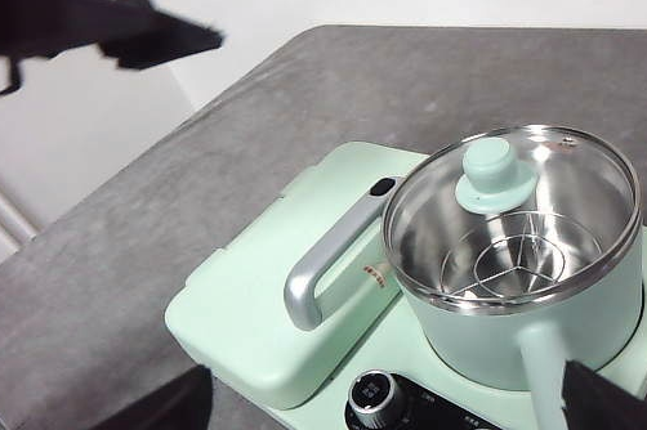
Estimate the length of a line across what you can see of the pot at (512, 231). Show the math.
Real span ≈ 20.5 cm
Edge pixels: (375, 186), (627, 342)
Span in pixels = √((627 - 375)² + (342 - 186)²) = 296 px
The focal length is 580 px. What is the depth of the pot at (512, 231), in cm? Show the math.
Distance = focal length × real span / span in pixels = 580 × 20.5 / 296 = 40.2 cm
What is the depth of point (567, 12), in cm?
77.0
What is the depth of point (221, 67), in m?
1.44
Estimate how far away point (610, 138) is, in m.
0.59
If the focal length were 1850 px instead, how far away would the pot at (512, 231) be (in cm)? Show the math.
Distance = focal length × real span / span in pixels = 1850 × 20.5 / 296 = 128.1 cm
